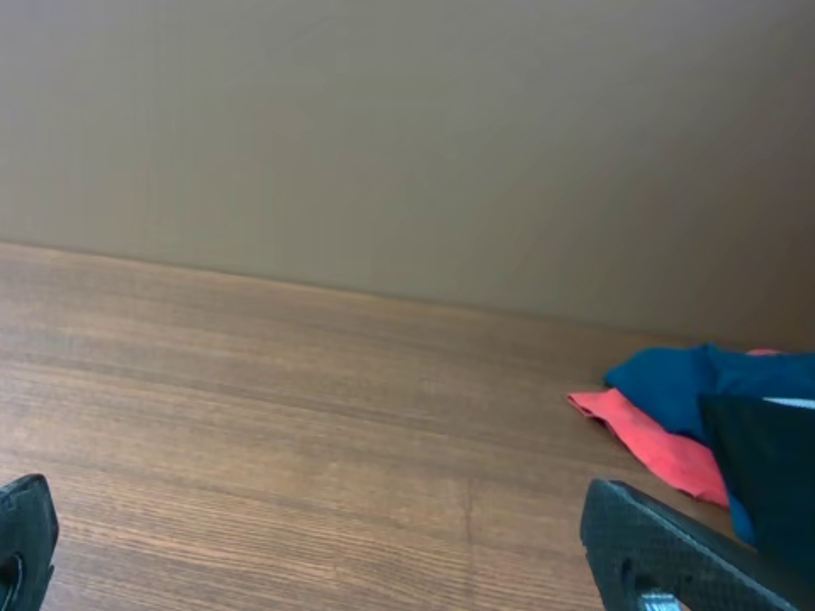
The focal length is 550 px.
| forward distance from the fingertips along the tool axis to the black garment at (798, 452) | 21.3 cm |
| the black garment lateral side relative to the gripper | Right |
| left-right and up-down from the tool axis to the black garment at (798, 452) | 30.3 cm to the right; 16.3 cm down |
